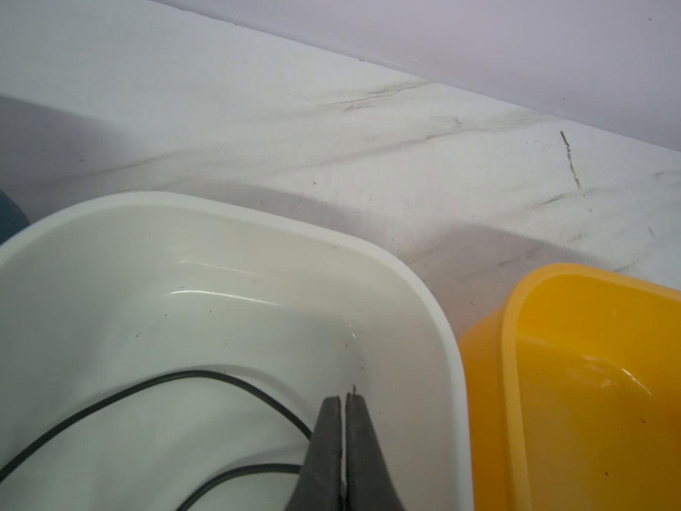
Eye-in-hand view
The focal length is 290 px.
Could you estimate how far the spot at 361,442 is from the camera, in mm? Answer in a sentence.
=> The spot at 361,442 has a depth from the camera of 72 millimetres.
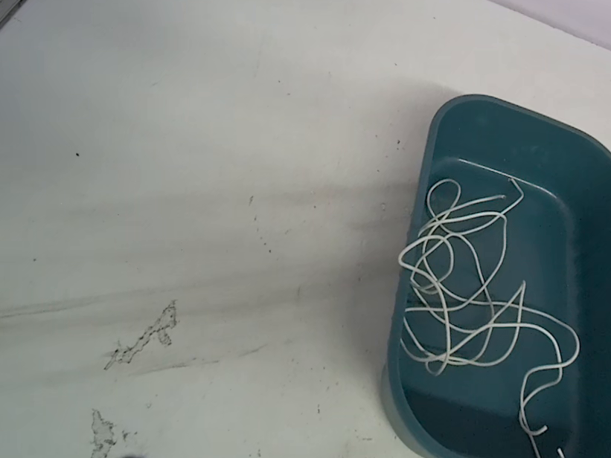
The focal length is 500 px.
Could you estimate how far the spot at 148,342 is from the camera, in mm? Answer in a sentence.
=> The spot at 148,342 has a depth from the camera of 322 millimetres.
